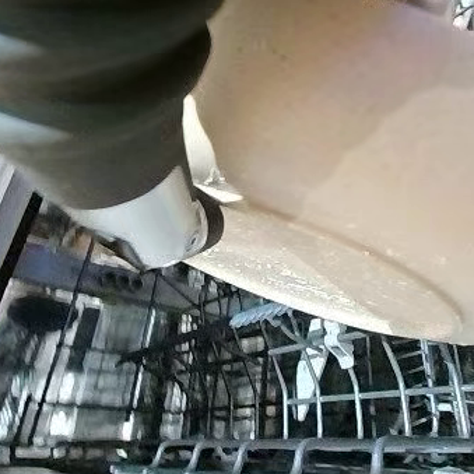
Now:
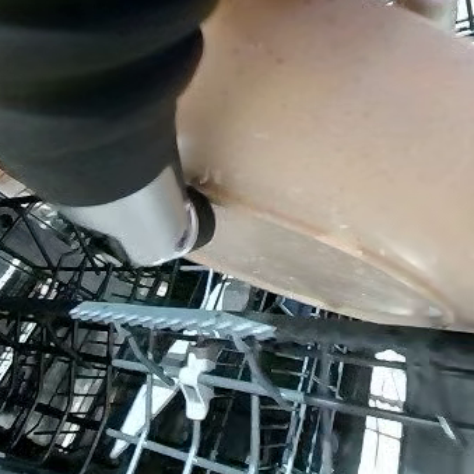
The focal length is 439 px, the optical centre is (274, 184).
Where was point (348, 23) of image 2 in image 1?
moved
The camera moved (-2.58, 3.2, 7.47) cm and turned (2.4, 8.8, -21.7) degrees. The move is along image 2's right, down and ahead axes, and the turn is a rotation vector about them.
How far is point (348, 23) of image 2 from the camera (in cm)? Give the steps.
Match in image 1: it moved, so can't triangulate
Estimated depth ≈ 8.9 cm
